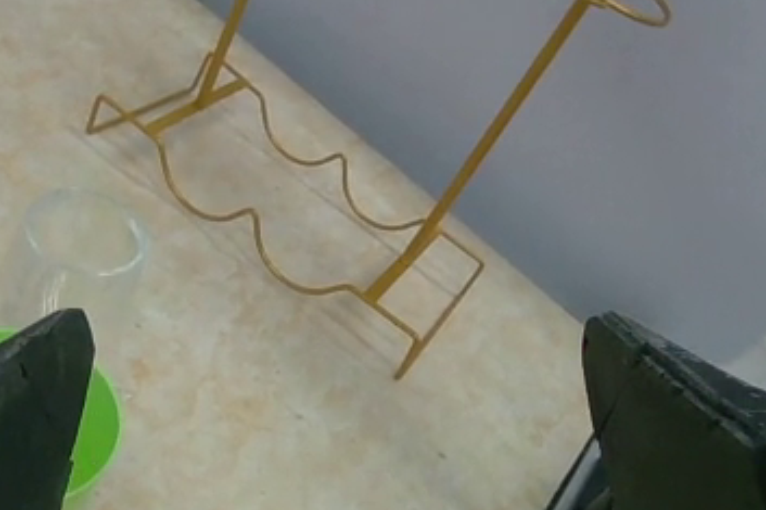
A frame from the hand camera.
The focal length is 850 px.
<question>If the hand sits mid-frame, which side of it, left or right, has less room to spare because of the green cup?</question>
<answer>left</answer>
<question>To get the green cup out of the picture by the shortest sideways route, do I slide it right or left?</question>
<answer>left</answer>
